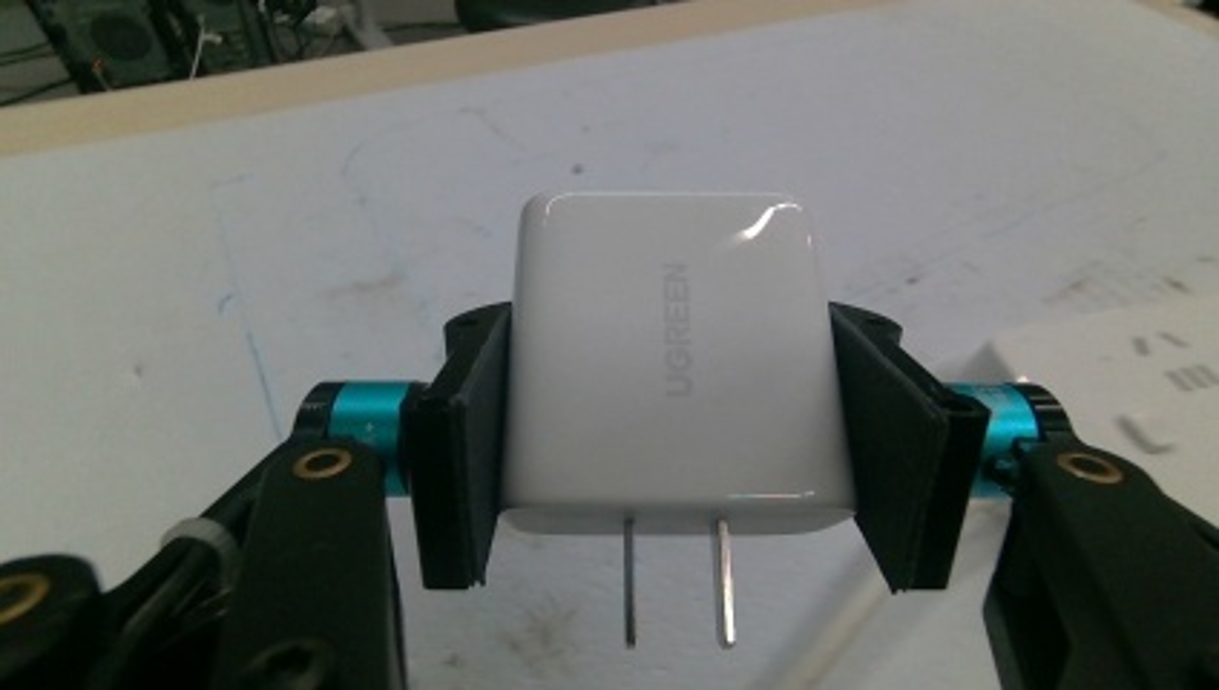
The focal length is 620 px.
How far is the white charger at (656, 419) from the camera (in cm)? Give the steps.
Physical span ≈ 4.9 cm
Edges: (507, 419), (840, 419)
Apparent span = 840 − 507 = 333 px
Distance = focal length × physical span ÷ apparent span = 620 × 4.9 ÷ 333 = 9.1 cm
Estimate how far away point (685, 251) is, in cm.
10.5
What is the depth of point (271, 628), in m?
0.049
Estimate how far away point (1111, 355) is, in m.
0.193
